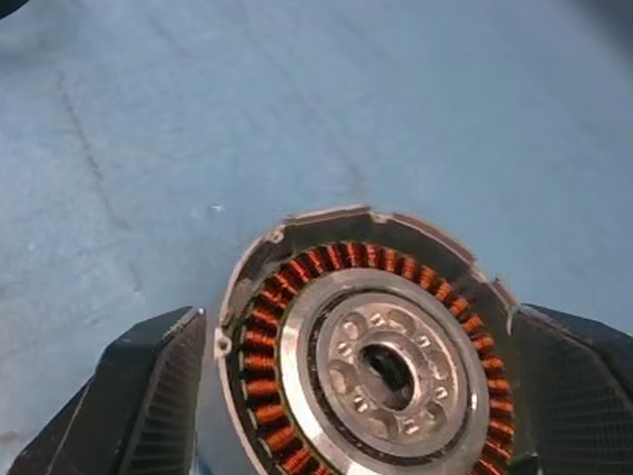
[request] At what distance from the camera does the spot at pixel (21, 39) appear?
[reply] About 8.3 inches.
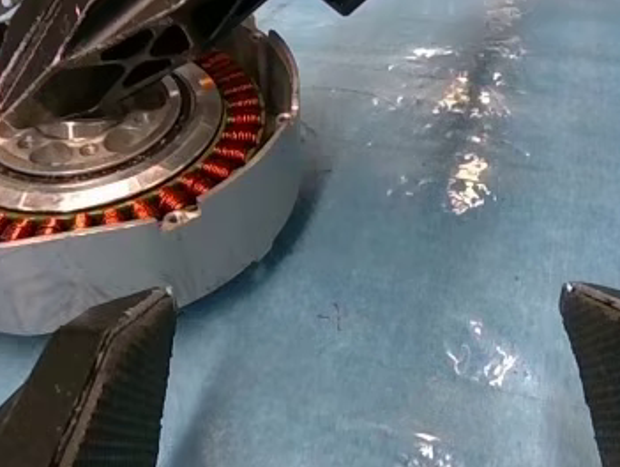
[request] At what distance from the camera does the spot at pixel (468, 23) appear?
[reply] About 9.5 inches.
